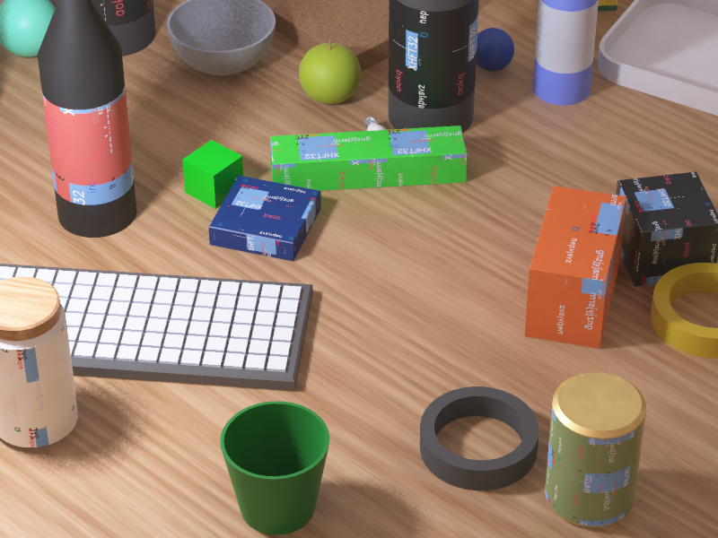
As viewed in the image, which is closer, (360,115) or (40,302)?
(40,302)

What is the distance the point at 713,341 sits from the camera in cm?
176.9

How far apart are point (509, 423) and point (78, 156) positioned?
0.473 meters

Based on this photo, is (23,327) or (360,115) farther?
(360,115)

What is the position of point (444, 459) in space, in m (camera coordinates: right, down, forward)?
(0.071, 0.157, 1.655)

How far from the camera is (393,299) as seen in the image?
1844 millimetres

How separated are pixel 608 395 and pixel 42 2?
835 mm

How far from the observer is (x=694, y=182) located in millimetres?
1869

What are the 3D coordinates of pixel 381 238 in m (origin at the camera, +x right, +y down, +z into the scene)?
(0.022, -0.029, 1.910)

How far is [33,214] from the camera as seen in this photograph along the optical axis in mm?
1939

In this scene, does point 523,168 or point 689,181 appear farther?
point 523,168

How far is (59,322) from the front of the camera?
163.9 cm

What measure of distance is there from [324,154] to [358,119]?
0.389 ft

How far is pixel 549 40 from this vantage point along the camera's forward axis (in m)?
2.030

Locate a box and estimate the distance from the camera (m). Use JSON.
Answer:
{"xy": [574, 266], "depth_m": 1.754}

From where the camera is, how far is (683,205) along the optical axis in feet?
6.044

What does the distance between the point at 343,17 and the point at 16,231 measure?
0.456 meters

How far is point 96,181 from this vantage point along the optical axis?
6.134 ft
